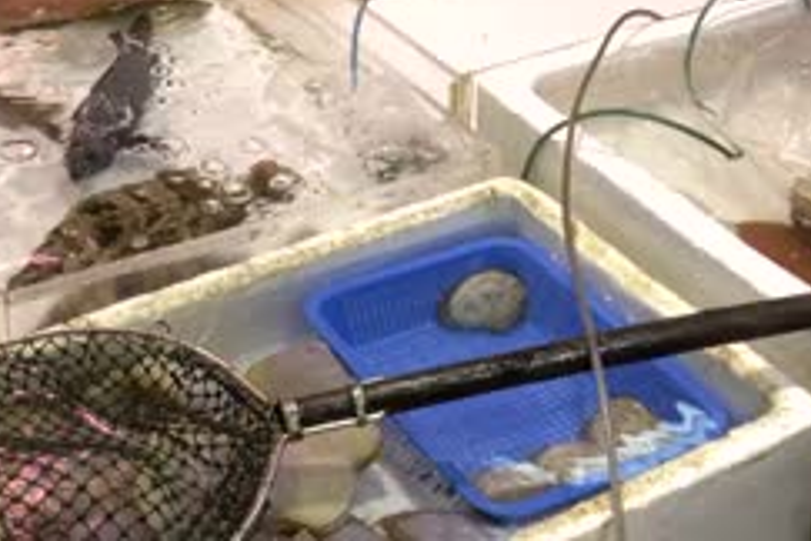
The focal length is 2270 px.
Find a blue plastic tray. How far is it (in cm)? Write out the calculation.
Location: (518, 415)
Endpoints: (312, 295), (712, 439)
Span in pixels = √((712 − 312)² + (439 − 295)²) = 425 px
Physical span ≈ 38.5 cm
Depth = focal length × physical span ÷ span in pixels = 2270 × 38.5 ÷ 425 = 205.6 cm
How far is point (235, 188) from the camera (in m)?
2.19
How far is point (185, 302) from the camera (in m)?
2.01
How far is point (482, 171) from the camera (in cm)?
218.9
